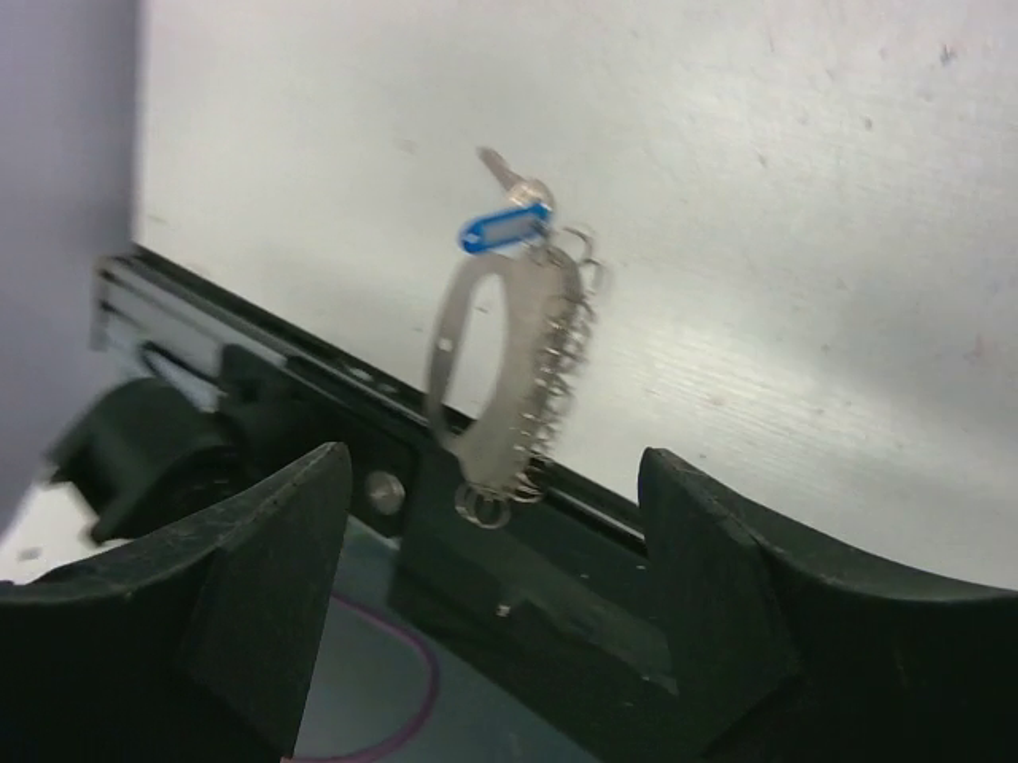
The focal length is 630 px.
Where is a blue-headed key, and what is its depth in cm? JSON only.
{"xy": [505, 229], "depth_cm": 32.8}
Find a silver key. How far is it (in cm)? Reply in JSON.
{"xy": [495, 169], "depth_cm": 33.6}
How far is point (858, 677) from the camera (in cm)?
5.9
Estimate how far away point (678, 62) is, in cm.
27.7
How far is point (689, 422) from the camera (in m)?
0.302
